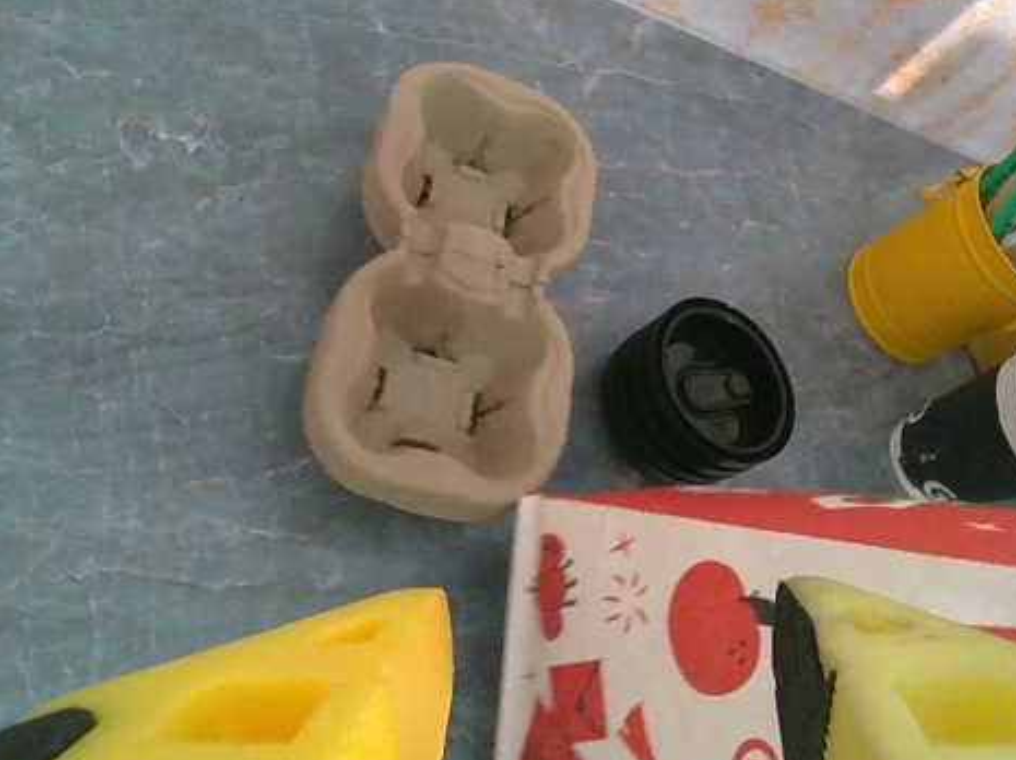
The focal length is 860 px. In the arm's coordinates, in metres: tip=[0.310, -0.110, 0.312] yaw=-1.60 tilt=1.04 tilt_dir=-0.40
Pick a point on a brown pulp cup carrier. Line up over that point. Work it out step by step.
Brown pulp cup carrier: pixel (438, 398)
Going straight down, the gripper lands at: (212, 716)
Gap right in the image ≈ 0.067 m
Gap up in the image ≈ 0.131 m
Image right, in the arm's axes = (cos(yaw), sin(yaw)) = (cos(-1.60), sin(-1.60)) = (-0.029, -1.000)
Image up, in the arm's axes = (-sin(yaw), cos(yaw)) = (1.000, -0.029)
Move = gap right · image right + gap up · image up = 0.067 · (-0.029, -1.000) + 0.131 · (1.000, -0.029) = (0.129, -0.071) m
Goal = tip + move = (0.310, -0.110) + (0.129, -0.071) = (0.439, -0.181) m
Distance to move = √(0.129² + (-0.071)²) = 0.147 m
Lined up before moving (within 0.02 m)? 0.147 ≥ 0.02, so no
